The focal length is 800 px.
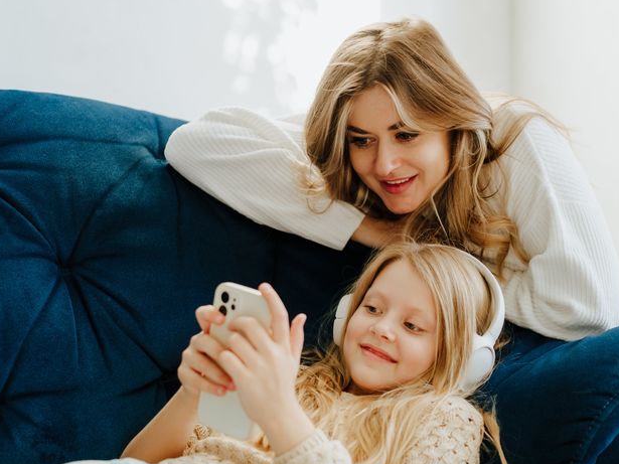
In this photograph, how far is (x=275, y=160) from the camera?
1.45 metres

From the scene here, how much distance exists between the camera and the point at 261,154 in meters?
1.44

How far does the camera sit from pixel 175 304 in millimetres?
1349

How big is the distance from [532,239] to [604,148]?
779 mm

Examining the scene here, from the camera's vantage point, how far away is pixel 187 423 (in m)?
1.11

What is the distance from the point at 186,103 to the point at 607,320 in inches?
40.2

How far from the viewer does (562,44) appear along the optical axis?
2153mm

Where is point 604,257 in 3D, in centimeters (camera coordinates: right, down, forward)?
(51, 4, 137)

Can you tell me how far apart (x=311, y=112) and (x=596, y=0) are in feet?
3.37

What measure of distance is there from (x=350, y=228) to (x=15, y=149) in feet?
1.87

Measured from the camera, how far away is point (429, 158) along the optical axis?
140 cm

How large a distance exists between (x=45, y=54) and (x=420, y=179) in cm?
80

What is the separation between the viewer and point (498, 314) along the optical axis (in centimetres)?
126

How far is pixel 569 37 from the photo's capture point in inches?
83.7

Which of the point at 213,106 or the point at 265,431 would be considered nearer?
the point at 265,431

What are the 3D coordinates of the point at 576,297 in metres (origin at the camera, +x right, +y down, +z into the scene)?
(0.44, 0.11, 1.31)

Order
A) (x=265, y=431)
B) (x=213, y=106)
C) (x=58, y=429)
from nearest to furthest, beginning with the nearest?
1. (x=265, y=431)
2. (x=58, y=429)
3. (x=213, y=106)

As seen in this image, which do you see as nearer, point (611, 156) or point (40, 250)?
point (40, 250)

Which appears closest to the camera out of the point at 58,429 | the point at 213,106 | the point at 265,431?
the point at 265,431

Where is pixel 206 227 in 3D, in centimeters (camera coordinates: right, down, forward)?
(-18, -1, 141)

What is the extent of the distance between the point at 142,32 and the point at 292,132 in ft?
1.47

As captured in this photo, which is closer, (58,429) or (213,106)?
(58,429)

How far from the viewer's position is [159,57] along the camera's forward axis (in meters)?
1.77
